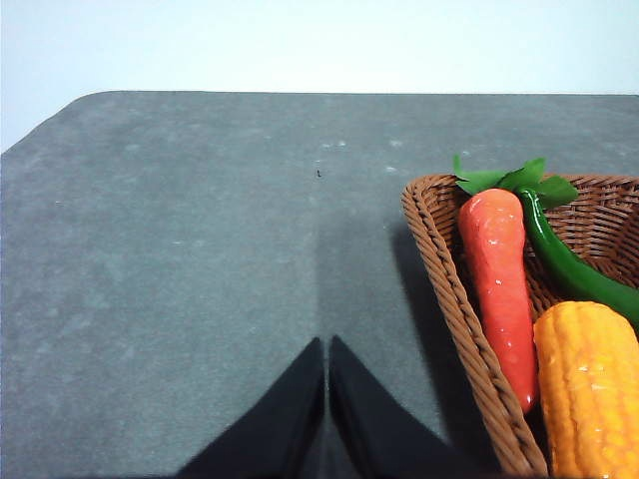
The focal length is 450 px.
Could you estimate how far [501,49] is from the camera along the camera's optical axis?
27.43 inches

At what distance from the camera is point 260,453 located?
0.073 m

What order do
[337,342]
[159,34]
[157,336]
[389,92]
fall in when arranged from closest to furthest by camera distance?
[337,342], [157,336], [159,34], [389,92]

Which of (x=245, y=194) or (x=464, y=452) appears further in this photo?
(x=245, y=194)

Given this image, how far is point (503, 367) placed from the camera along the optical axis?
23.0 cm

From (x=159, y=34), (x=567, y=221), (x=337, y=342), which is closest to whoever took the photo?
(x=337, y=342)

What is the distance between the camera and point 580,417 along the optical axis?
0.181 m

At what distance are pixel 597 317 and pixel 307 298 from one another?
175 millimetres

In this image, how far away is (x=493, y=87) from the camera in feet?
2.400

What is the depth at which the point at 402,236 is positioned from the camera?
0.385m

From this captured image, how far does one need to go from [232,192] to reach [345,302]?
0.189 meters

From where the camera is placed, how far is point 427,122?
0.620 meters

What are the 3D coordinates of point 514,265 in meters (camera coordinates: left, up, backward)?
(-0.107, -0.016, -0.268)

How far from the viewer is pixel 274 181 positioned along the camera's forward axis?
464 millimetres

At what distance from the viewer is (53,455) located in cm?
21.8

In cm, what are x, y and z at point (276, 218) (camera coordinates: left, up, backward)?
(5.0, 1.9, -40.3)

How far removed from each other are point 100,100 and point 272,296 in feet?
1.730

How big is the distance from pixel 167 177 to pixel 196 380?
267mm

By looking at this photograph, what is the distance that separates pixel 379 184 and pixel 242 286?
20.1 cm

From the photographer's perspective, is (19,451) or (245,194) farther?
(245,194)

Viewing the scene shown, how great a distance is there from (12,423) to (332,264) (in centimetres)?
21.5

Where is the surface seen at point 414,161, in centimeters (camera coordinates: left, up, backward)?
(-9.3, 8.8, -51.1)

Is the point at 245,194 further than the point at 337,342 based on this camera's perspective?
Yes
